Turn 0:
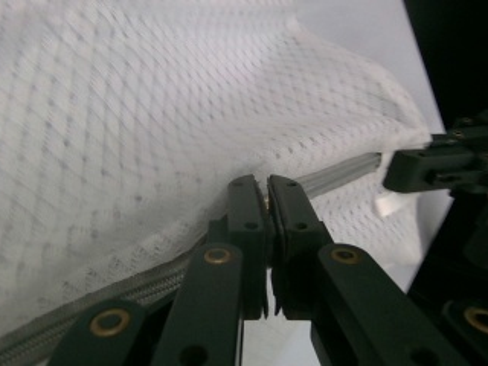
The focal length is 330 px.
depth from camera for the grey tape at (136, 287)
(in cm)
10.0 centimeters

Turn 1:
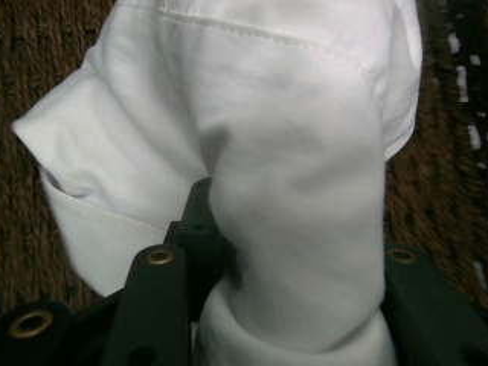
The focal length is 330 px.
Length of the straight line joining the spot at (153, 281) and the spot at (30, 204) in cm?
11.6 centimeters

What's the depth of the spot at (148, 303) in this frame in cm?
6.0 centimeters

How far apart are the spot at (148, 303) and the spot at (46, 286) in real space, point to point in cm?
11.6 centimeters

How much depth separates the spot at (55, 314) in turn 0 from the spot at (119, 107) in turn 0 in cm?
2.2 centimeters

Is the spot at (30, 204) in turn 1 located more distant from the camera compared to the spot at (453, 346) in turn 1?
Yep

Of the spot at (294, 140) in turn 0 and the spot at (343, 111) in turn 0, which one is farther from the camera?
The spot at (343, 111) in turn 0

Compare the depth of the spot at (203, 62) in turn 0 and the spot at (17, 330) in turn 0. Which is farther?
The spot at (203, 62) in turn 0

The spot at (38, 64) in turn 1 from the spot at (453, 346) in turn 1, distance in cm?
18.9 centimeters

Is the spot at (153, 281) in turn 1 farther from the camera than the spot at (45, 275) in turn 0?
Nope

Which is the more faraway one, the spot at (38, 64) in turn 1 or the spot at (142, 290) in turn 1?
The spot at (38, 64) in turn 1

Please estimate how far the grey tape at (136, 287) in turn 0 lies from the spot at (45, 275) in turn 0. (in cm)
2.6 centimeters

